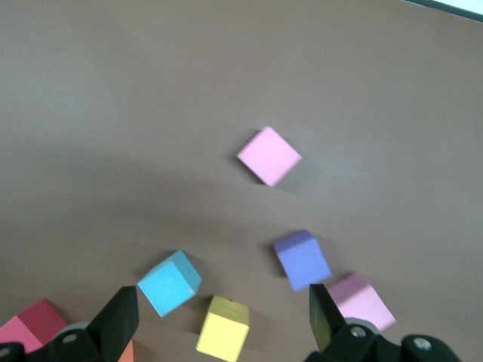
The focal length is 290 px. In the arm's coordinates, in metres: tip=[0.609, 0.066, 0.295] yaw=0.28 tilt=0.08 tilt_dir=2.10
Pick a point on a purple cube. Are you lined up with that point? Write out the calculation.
Purple cube: pixel (299, 253)
Going straight down, the gripper lands at: (238, 213)
Error right in the image ≈ 0.084 m
Error up in the image ≈ -0.048 m
Image right, in the arm's axes = (cos(yaw), sin(yaw)) = (cos(0.28), sin(0.28)) = (0.961, 0.276)
Image up, in the arm's axes = (-sin(yaw), cos(yaw)) = (-0.276, 0.961)
Move = error right × image right + error up × image up = 0.084 × (0.961, 0.276) + (-0.048) × (-0.276, 0.961) = (0.094, -0.023) m
New position = tip + move = (0.609, 0.066) + (0.094, -0.023) = (0.703, 0.043) m
Length of the move = √(0.094² + (-0.023)²) = 0.097 m
Lined up (within 0.02 m)? 0.097 ≥ 0.02, so no
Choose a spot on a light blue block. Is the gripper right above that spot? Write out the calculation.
Light blue block: pixel (171, 283)
Going straight down, the gripper lands at: (238, 213)
Error right in the image ≈ -0.094 m
Error up in the image ≈ -0.087 m
Image right, in the arm's axes = (cos(yaw), sin(yaw)) = (cos(0.28), sin(0.28)) = (0.961, 0.276)
Image up, in the arm's axes = (-sin(yaw), cos(yaw)) = (-0.276, 0.961)
Move = error right × image right + error up × image up = -0.094 × (0.961, 0.276) + (-0.087) × (-0.276, 0.961) = (-0.066, -0.110) m
New position = tip + move = (0.609, 0.066) + (-0.066, -0.110) = (0.543, -0.044) m
Length of the move = √((-0.066)² + (-0.110)²) = 0.128 m
Lined up (within 0.02 m)? 0.128 ≥ 0.02, so no
